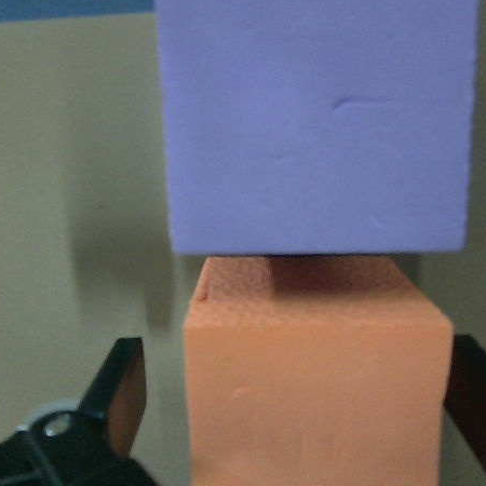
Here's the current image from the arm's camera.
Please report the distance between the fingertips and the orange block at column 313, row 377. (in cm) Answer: approximately 4.9 centimetres
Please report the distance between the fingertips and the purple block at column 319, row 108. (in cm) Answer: approximately 8.5 centimetres
